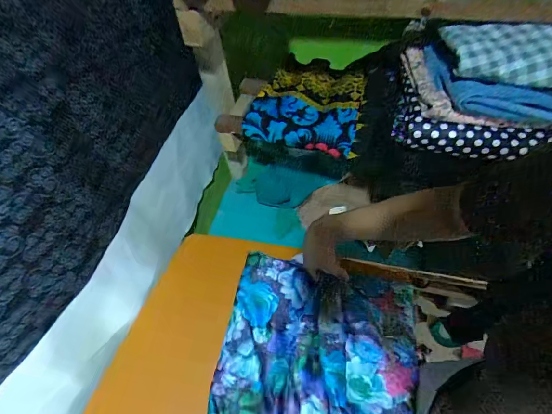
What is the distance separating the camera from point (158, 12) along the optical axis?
54.0 cm

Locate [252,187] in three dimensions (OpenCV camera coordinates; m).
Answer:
(-0.064, -0.051, 0.897)

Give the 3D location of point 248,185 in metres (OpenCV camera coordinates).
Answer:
(-0.074, -0.057, 0.899)

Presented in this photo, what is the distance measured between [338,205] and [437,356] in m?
0.74

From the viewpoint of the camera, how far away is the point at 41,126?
40.8 cm

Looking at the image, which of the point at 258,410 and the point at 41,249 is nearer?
the point at 41,249

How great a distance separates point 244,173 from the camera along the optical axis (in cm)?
92.8

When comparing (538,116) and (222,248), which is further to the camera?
(222,248)

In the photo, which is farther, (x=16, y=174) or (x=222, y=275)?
(x=222, y=275)

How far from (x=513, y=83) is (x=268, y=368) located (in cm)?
51.6

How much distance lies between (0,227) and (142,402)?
624 millimetres

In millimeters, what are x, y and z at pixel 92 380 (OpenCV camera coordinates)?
(-308, 291, 563)

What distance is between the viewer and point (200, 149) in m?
0.82

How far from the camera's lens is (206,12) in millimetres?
564

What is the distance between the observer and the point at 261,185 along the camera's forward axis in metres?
0.90

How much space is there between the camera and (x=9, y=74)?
364 mm

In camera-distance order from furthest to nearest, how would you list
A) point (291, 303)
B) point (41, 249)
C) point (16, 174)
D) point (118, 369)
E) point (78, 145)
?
point (118, 369) → point (291, 303) → point (78, 145) → point (41, 249) → point (16, 174)

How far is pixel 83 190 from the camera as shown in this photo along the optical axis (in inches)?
19.05

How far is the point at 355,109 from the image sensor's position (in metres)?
0.65

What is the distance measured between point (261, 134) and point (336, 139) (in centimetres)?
14.4

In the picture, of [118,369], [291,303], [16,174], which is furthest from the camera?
[118,369]

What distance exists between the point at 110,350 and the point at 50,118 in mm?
397

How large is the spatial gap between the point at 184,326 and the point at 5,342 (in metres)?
0.49
